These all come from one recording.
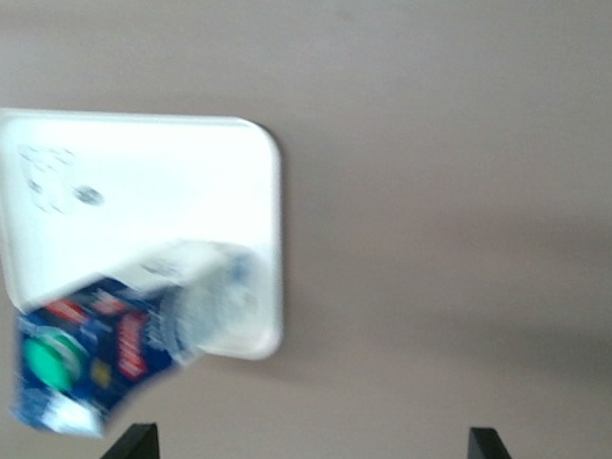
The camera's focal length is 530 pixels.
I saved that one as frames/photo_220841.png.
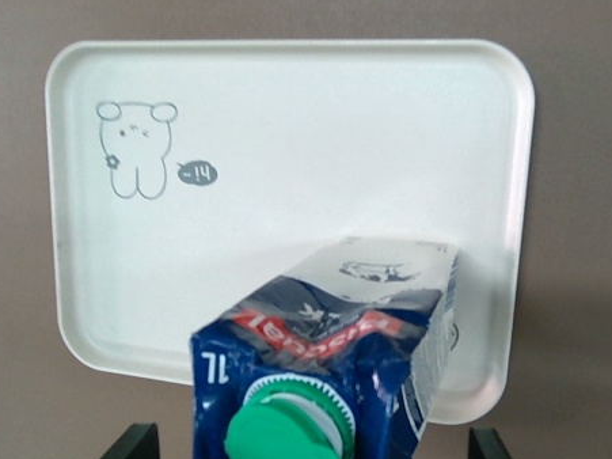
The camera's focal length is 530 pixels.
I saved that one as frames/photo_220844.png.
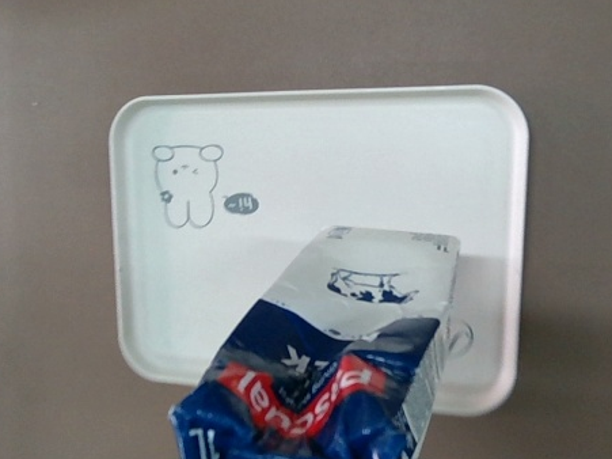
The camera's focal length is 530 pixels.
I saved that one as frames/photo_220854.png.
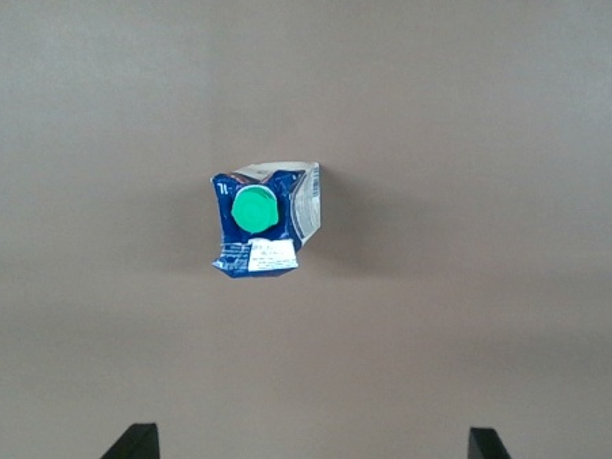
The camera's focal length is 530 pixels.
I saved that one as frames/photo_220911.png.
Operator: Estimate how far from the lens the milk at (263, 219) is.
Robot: 37.7cm.
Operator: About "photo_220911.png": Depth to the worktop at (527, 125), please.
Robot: 53.7cm.
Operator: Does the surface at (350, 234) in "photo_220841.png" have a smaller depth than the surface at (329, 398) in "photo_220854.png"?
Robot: No.
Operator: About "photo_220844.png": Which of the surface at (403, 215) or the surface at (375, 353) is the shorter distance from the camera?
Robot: The surface at (375, 353).
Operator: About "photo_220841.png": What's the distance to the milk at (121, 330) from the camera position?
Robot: 35.1cm.
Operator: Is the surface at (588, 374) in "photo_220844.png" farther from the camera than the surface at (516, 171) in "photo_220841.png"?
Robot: No.
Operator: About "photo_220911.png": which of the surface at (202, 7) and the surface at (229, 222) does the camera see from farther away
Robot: The surface at (202, 7).
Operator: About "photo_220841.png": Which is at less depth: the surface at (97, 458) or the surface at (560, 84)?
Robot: The surface at (560, 84).
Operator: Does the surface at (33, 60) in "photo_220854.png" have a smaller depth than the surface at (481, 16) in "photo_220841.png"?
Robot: No.
